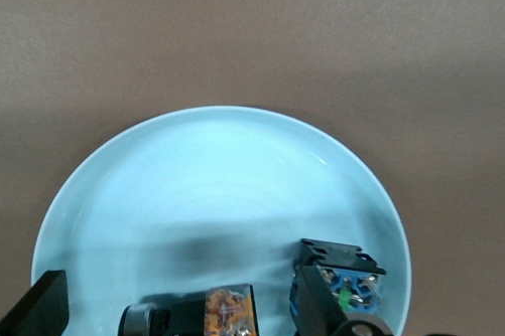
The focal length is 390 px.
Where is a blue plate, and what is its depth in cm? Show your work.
Pixel: (201, 199)
Edge pixels: (38, 236), (404, 236)
Span in pixels = 404 - 38 = 366 px
Physical span ~ 17.5 cm
Distance from the camera = focal length * physical span / span in pixels = 390 * 17.5 / 366 = 18.6 cm
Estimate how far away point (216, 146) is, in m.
0.20
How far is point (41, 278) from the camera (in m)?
0.14
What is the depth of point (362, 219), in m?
0.20
